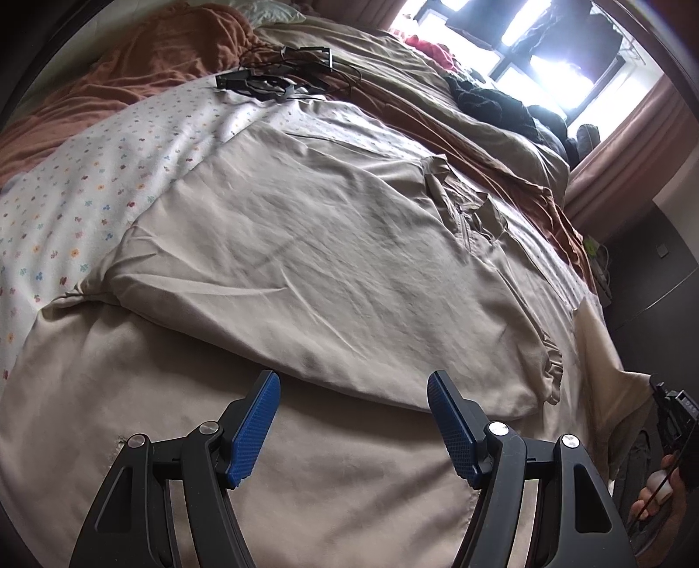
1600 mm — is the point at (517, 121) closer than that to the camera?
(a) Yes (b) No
a
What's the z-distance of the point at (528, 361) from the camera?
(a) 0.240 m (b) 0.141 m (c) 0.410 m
a
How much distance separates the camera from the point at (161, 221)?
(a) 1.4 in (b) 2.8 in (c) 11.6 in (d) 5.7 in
d
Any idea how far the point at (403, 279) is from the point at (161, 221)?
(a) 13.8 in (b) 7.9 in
b
